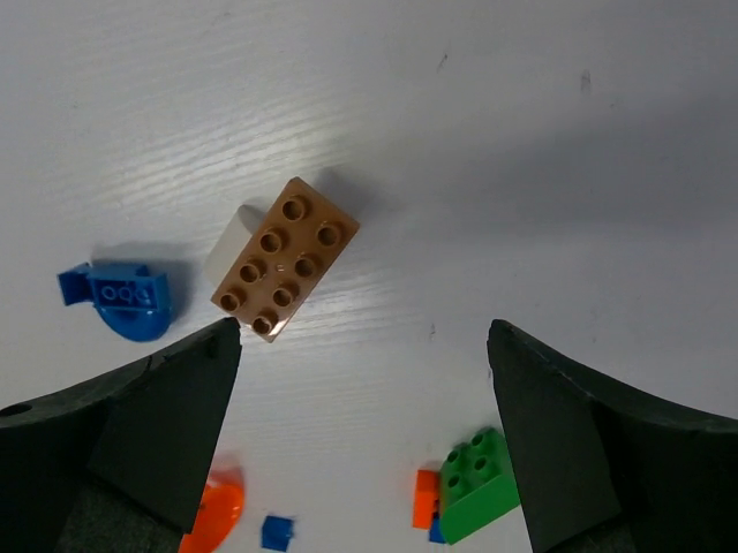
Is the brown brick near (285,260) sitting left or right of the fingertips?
Left, that's it.
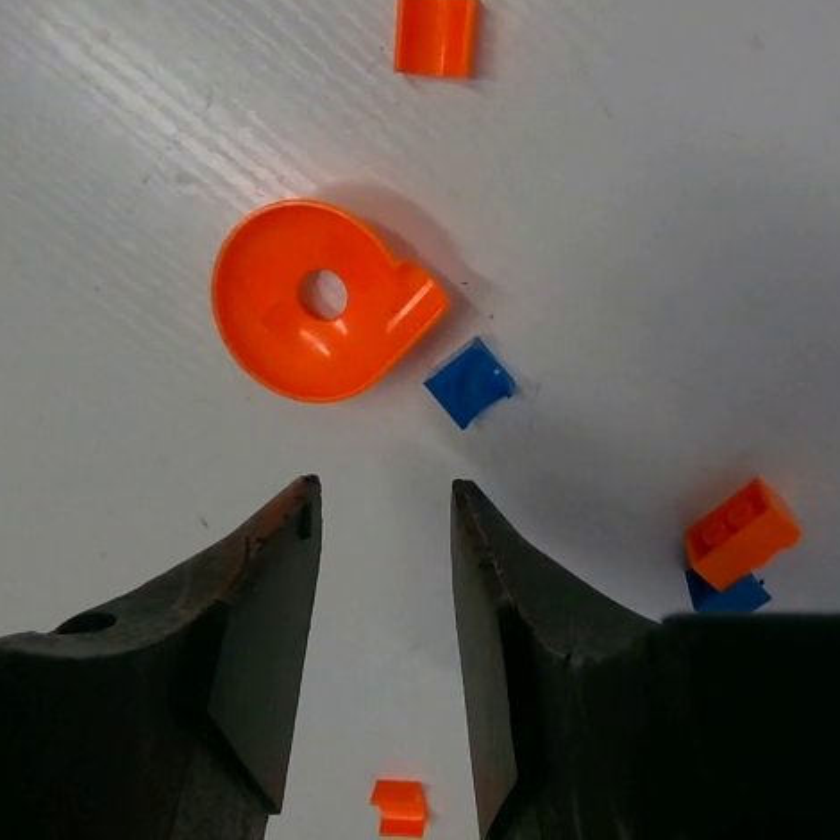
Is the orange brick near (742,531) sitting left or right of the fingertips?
Right, that's it.
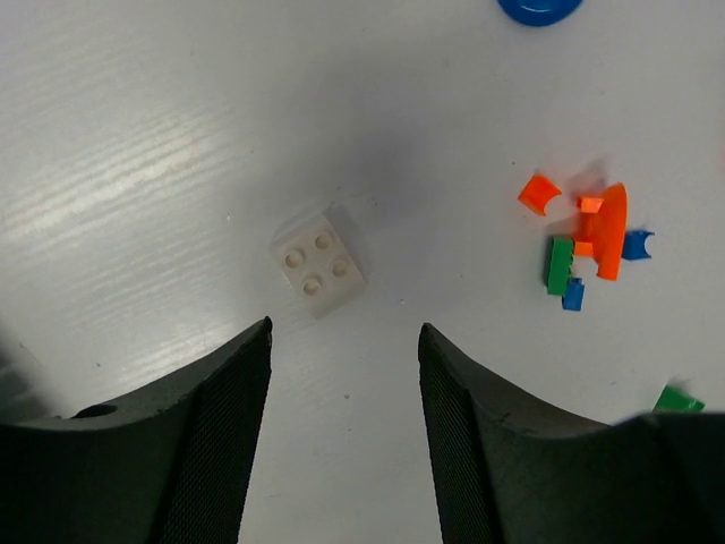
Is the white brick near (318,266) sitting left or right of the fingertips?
Left, that's it.
